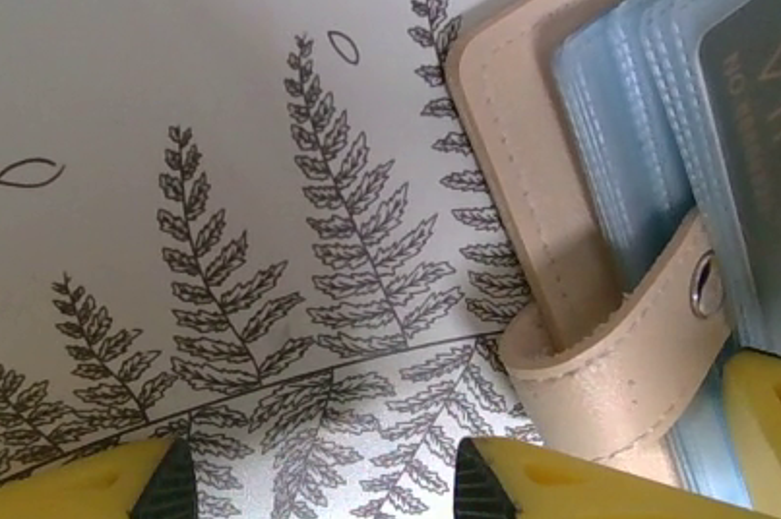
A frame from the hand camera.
**left or right for the card holder @ (607, 363)**
right

**How far must the end effector move forward until its tips are level with the card holder @ (607, 363), in centimetres?**
0.9

